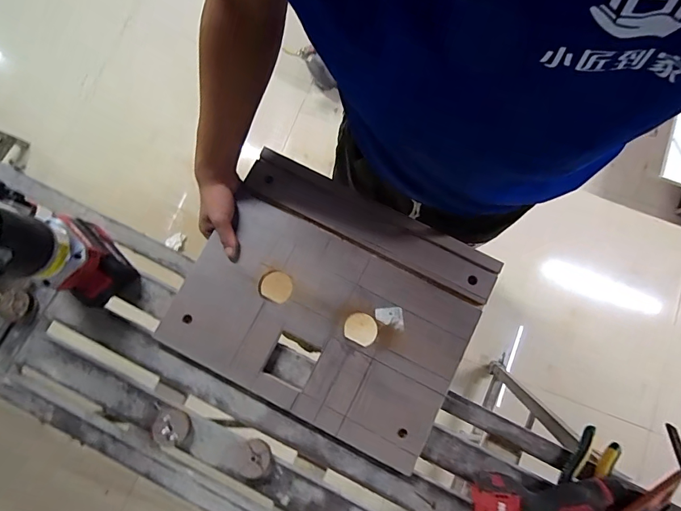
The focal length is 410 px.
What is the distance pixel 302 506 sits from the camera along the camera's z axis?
578mm

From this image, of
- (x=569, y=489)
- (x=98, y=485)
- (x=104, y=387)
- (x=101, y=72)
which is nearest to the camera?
(x=569, y=489)

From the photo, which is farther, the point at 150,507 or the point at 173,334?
the point at 150,507

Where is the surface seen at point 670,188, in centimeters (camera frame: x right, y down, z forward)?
(119.4, -24.3, 140.9)

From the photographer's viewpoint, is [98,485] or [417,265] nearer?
[417,265]

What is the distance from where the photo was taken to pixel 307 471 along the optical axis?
1.961 ft

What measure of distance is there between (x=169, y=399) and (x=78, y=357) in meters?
0.143

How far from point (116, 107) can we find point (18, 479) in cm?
128.9

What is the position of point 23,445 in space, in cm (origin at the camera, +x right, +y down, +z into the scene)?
(-100.5, 60.6, 139.9)

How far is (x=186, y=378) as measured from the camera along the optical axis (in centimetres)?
61.4

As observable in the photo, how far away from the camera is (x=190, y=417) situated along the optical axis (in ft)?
1.964

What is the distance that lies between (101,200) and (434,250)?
4.487 feet

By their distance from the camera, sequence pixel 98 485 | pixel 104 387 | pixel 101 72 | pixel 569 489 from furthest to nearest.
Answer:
pixel 101 72, pixel 98 485, pixel 104 387, pixel 569 489

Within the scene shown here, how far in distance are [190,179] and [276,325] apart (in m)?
1.277

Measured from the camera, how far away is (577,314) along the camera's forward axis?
4.886ft

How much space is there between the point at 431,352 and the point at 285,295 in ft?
0.748

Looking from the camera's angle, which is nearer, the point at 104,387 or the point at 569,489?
the point at 569,489

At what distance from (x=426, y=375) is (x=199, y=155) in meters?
0.445

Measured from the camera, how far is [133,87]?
5.405ft

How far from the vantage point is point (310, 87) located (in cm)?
157.1

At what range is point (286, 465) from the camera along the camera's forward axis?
1.958 ft

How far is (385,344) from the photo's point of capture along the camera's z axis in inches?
23.30

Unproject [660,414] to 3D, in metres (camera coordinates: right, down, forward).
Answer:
(1.029, 0.510, 1.271)
